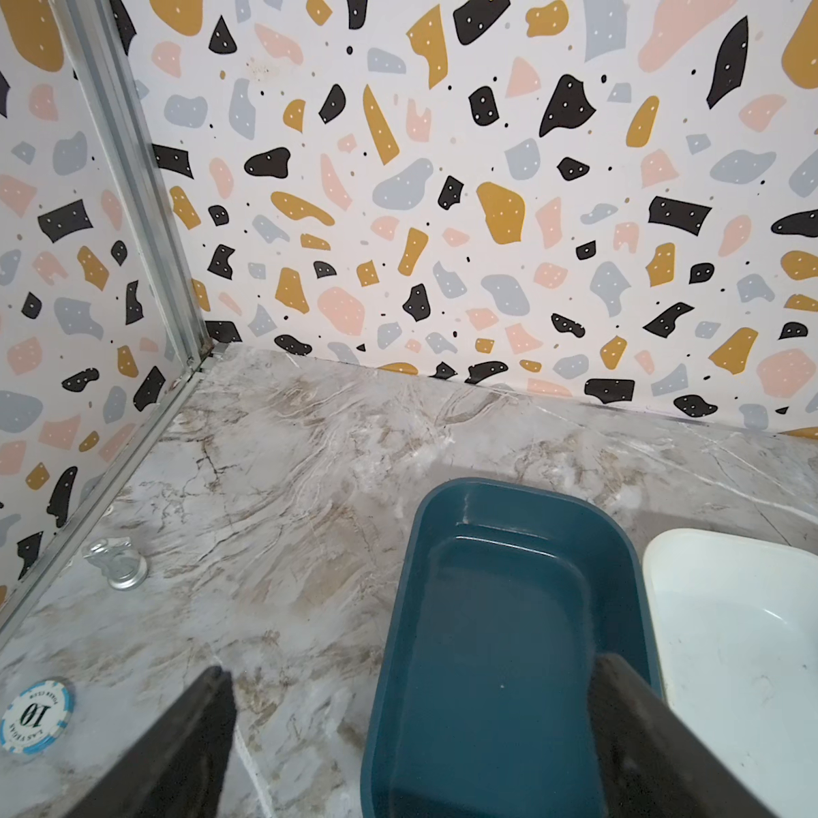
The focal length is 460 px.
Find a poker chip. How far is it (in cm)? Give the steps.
Pixel: (35, 716)
Edge pixels: (18, 695), (55, 740)
Size in pixels = sqrt((55 - 18)^2 + (740 - 695)^2) = 58 px
Physical size ≈ 4.0 cm
Depth = focal length * physical size / size in pixels = 460 * 4.0 / 58 = 31.7 cm
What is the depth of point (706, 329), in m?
0.483
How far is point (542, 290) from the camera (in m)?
0.485
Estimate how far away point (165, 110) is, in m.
0.433
